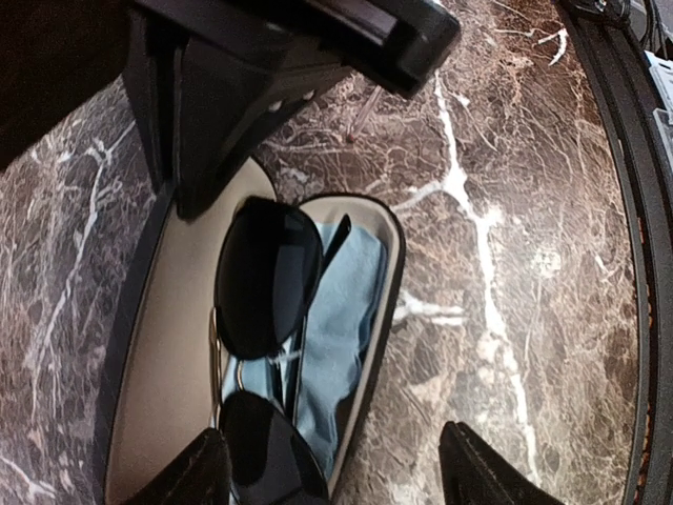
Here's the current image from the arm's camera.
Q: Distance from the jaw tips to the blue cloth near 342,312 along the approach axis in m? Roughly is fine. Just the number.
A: 0.06
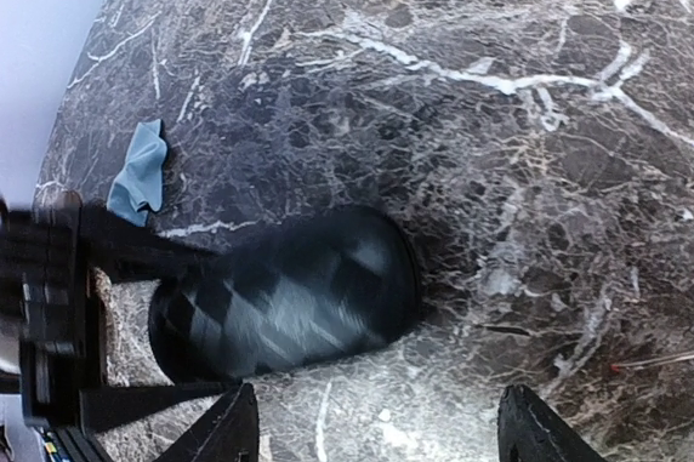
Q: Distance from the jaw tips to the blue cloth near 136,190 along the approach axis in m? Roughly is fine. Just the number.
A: 0.18
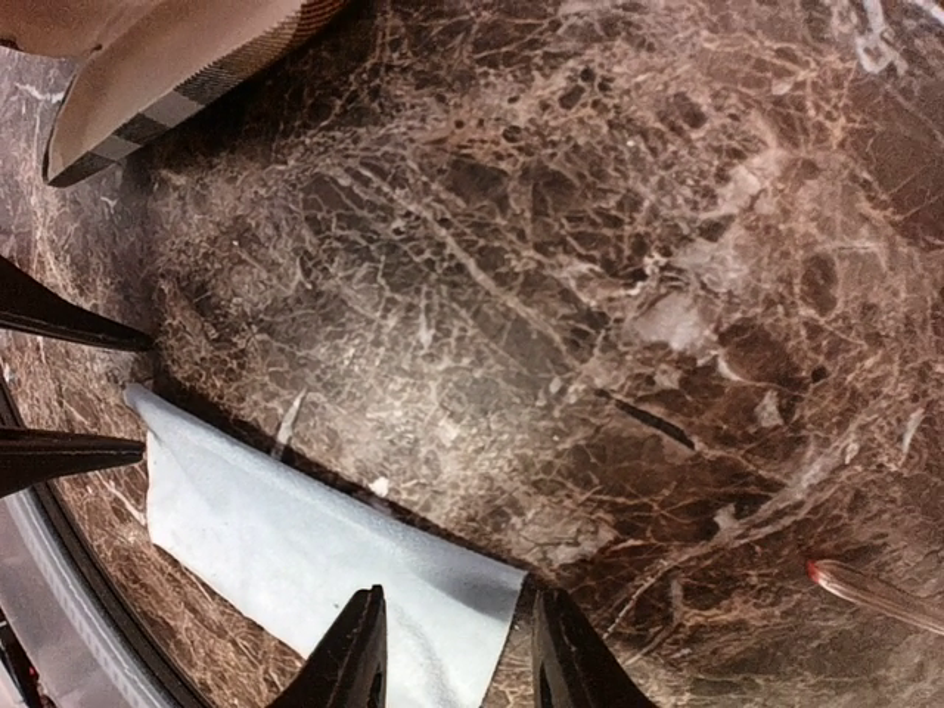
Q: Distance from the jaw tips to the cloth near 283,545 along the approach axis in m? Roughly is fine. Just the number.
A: 0.04
